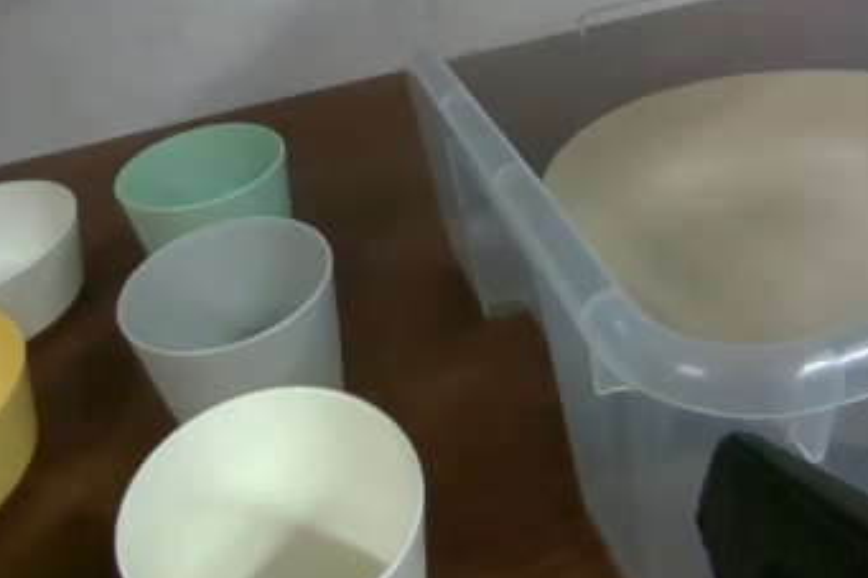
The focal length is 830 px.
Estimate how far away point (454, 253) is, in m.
0.417
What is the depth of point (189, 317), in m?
0.321
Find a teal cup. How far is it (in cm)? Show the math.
Location: (204, 176)
Edge pixels: (123, 204), (283, 160)
Span in pixels = √((283 - 123)² + (204 - 160)²) = 166 px
Actual span ≈ 7.5 cm
Distance from the camera = focal length × actual span / span in pixels = 830 × 7.5 / 166 = 37.5 cm
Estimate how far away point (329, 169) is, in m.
0.519
